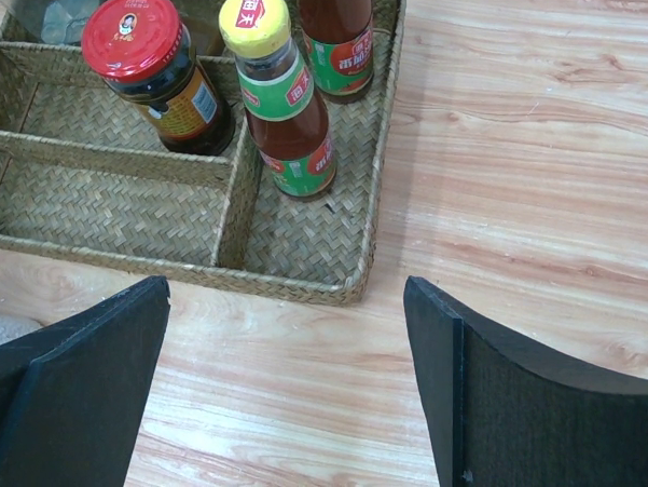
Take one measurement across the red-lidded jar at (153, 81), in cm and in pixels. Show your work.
True span ≈ 5.6 cm
Edge pixels: (122, 99), (196, 59)
Span in the image = √((196 - 122)² + (99 - 59)²) = 84 px
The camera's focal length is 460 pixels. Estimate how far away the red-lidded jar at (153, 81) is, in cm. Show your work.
Distance from the camera = focal length × true span / span in the image = 460 × 5.6 / 84 = 30.7 cm
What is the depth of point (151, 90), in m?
0.30
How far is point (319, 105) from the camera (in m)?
0.28
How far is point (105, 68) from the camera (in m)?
0.28
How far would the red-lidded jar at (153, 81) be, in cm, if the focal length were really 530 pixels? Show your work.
Distance from the camera = focal length × true span / span in the image = 530 × 5.6 / 84 = 35.3 cm
